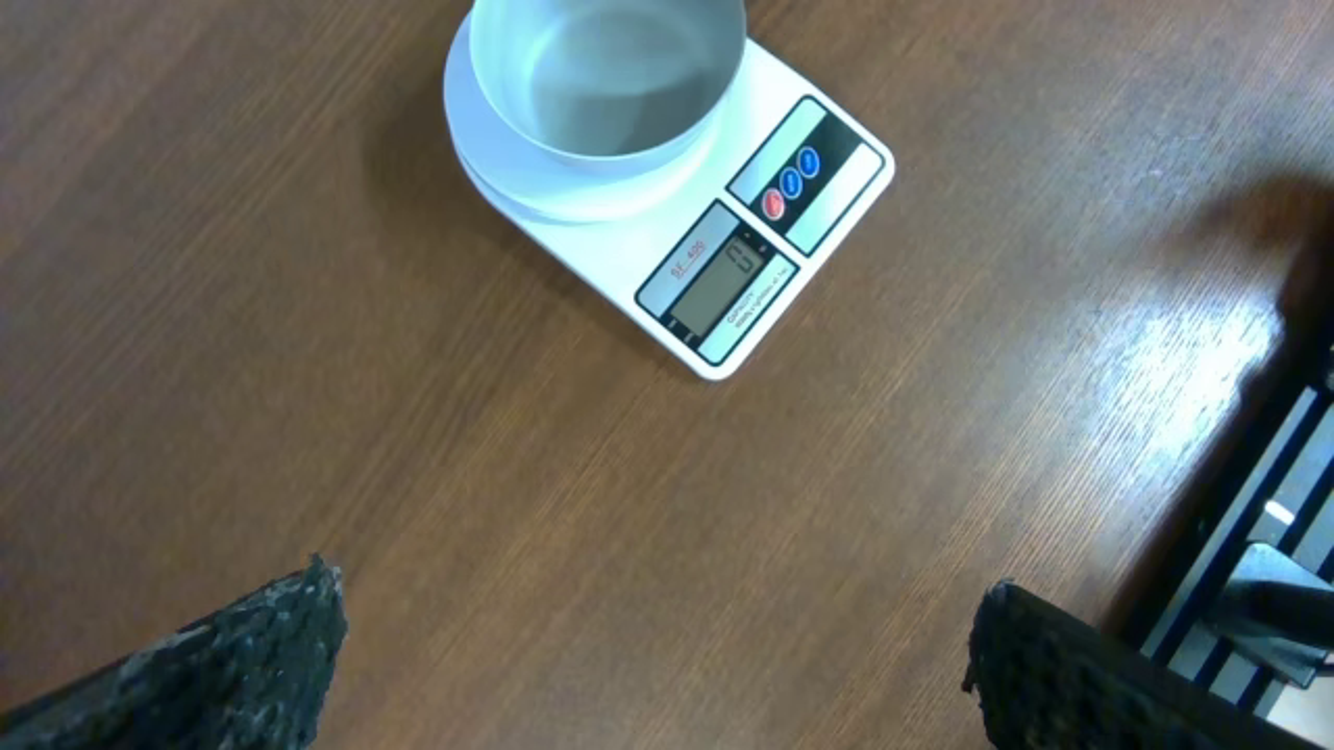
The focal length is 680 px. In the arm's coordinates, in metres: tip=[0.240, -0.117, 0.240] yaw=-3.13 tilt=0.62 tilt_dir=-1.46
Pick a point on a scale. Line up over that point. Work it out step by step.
Scale: at (701, 238)
Going straight down, the gripper lands at: (698, 521)
Error right in the picture: about 0.001 m
Error up in the picture: about 0.141 m
Picture right, in the arm's axes = (cos(yaw), sin(yaw)) = (cos(-3.13), sin(-3.13)) = (-1.000, -0.012)
Picture up, in the arm's axes = (-sin(yaw), cos(yaw)) = (0.012, -1.000)
Move = error right * picture right + error up * picture up = 0.001 * (-1.000, -0.012) + 0.141 * (0.012, -1.000) = (0.001, -0.141) m
New position = tip + move = (0.240, -0.117) + (0.001, -0.141) = (0.241, -0.258) m
Distance to move = sqrt(0.001^2 + (-0.141)^2) = 0.141 m
Lined up to begin with (within 0.02 m)? 0.141 >= 0.02, so no
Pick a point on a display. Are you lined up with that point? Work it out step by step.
Display: at (701, 305)
Going straight down, the gripper lands at: (698, 521)
Error right in the picture: about 0.000 m
Error up in the picture: about 0.107 m
Picture right, in the arm's axes = (cos(yaw), sin(yaw)) = (cos(-3.13), sin(-3.13)) = (-1.000, -0.012)
Picture up, in the arm's axes = (-sin(yaw), cos(yaw)) = (0.012, -1.000)
Move = error right * picture right + error up * picture up = 0.000 * (-1.000, -0.012) + 0.107 * (0.012, -1.000) = (0.001, -0.107) m
New position = tip + move = (0.240, -0.117) + (0.001, -0.107) = (0.241, -0.224) m
Distance to move = sqrt(0.001^2 + (-0.107)^2) = 0.107 m
Lined up (within 0.02 m)? 0.107 >= 0.02, so no
